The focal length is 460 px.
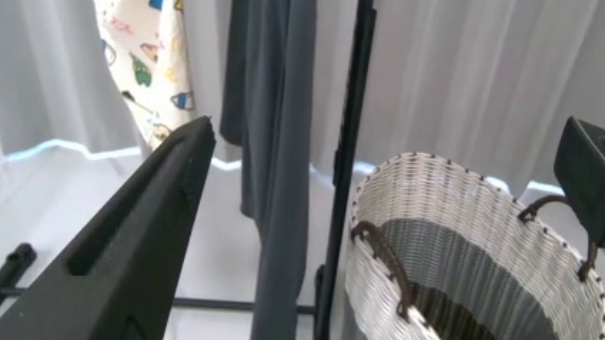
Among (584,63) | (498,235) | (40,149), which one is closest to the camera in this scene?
(498,235)

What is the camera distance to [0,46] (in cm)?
135.3

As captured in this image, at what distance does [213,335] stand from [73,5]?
933 mm

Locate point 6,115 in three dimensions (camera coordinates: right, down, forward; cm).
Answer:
(-88.3, -16.8, 146.3)

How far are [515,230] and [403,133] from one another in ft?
2.344

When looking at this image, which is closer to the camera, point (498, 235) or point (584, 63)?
point (498, 235)

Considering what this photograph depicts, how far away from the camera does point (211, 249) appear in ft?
4.040

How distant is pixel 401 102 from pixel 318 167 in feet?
1.137

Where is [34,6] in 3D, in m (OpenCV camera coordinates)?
(-0.719, -0.444, 1.293)

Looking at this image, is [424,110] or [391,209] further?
[424,110]

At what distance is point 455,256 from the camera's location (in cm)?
91.4

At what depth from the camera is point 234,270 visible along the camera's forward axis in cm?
118.1

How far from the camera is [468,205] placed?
857mm

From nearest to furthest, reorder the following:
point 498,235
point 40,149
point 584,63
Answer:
point 498,235 < point 584,63 < point 40,149

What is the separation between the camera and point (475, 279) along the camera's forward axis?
0.887 m

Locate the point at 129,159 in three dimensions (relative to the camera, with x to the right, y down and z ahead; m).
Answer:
(-0.532, -0.036, 1.494)

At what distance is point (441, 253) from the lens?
93.5 cm

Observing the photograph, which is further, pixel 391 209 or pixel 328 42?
pixel 328 42

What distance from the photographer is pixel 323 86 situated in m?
1.340

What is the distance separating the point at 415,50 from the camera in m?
1.274

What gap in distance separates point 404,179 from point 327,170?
632 mm

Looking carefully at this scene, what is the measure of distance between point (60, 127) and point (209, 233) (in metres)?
0.647

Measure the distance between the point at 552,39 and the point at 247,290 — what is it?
1.066 meters
